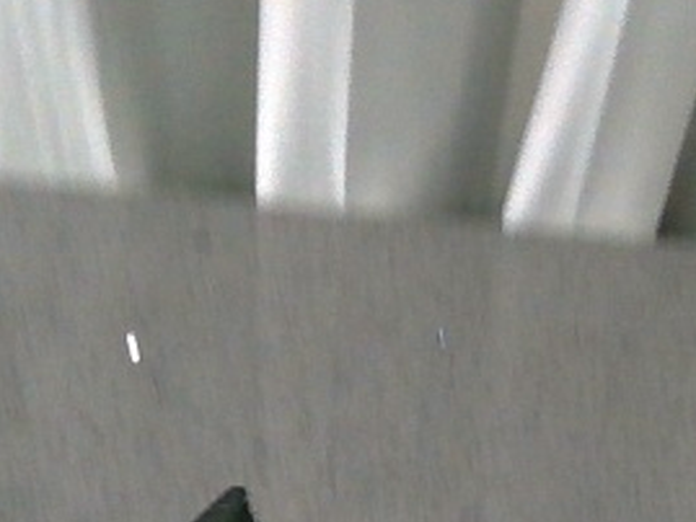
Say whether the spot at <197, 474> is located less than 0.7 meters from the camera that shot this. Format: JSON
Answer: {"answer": true}
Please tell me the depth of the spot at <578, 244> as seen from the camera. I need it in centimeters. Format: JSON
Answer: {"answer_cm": 57.3}
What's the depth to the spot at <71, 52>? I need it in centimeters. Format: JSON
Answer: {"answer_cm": 53.0}
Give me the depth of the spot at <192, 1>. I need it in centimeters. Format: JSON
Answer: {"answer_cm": 54.1}
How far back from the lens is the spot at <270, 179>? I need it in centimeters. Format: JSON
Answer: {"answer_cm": 57.8}
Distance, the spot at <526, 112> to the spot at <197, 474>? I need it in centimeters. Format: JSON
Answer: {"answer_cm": 25.8}
